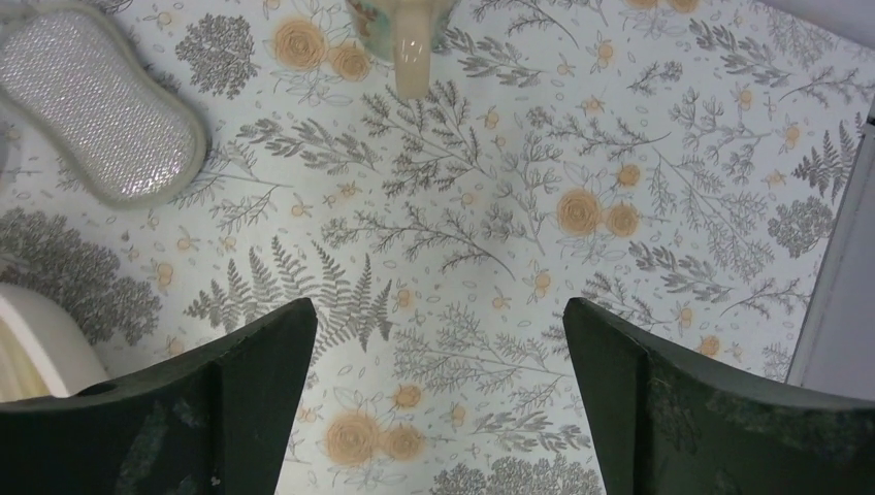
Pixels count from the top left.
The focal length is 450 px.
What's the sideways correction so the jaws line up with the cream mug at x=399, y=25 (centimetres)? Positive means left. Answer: +2.1
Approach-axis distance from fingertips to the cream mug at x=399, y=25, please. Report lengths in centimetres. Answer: 15.8
